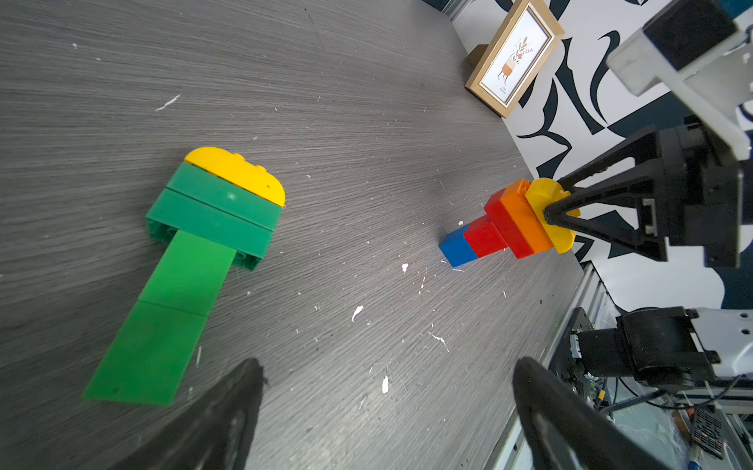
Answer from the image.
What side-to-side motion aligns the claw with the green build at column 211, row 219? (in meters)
Probably 0.103 meters to the left.
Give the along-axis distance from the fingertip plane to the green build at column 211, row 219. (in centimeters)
8.0 centimeters in the pointing direction.
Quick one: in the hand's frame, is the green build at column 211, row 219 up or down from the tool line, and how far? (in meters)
Move 0.020 meters up.
